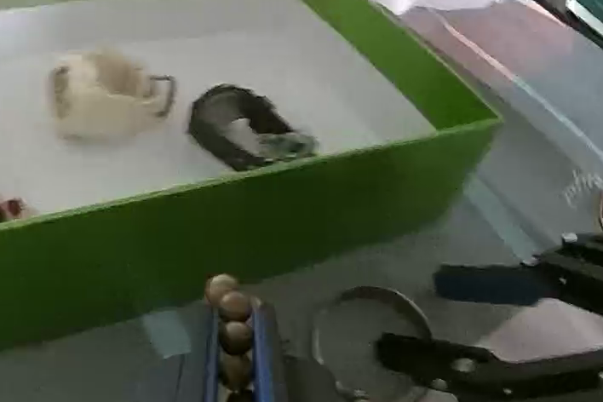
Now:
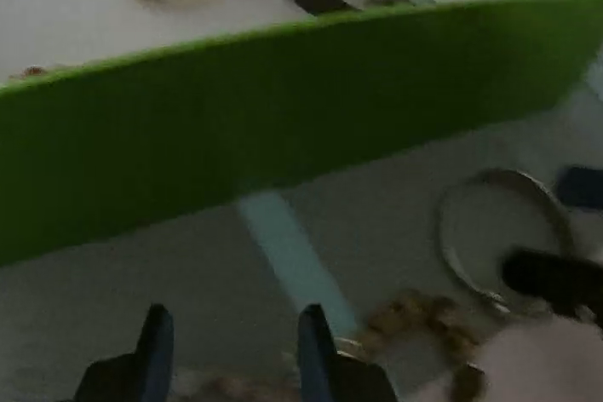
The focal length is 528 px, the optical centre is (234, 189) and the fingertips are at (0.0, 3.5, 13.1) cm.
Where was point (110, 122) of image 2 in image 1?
[36, 258]
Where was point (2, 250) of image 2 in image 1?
out of view
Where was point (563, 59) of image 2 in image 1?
[435, 186]
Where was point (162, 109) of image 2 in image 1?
[75, 249]
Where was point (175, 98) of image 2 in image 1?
[84, 241]
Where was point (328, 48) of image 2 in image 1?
[220, 199]
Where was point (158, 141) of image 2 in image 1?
[74, 272]
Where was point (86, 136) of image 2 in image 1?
[18, 268]
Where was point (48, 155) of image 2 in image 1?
out of view
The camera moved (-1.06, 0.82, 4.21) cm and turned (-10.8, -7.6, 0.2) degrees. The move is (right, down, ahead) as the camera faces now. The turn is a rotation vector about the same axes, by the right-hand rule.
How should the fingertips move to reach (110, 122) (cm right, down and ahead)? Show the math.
Match in image 1: (36, 258)
Lens distortion: too large to triangulate
Depth by eye: about 12.2 cm
Right of the camera = (x - centre x) * depth / focal length = (110 - 234) * 12.2 / 528 = -2.9 cm
Down from the camera = (y - centre y) * depth / focal length = (122 - 189) * 12.2 / 528 = -1.5 cm
Offset = (right, down, depth) - fingertips = (-2.9, -1.5, 12.2) - (0.0, 3.5, 13.1) = (-2.9, -5.0, -0.9) cm
Would the fingertips close on that exact spot? no
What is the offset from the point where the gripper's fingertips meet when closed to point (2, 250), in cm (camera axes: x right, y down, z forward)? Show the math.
Match in image 1: out of view, so can't triangulate
Depth by eye: about 14.9 cm
Right of the camera: about -7.1 cm
Down from the camera: about 1.9 cm
Offset = (right, down, depth) - fingertips = (-7.1, 1.9, 14.9) - (0.0, 3.5, 13.1) = (-7.1, -1.6, 1.8) cm
Would the fingertips close on that exact spot? no
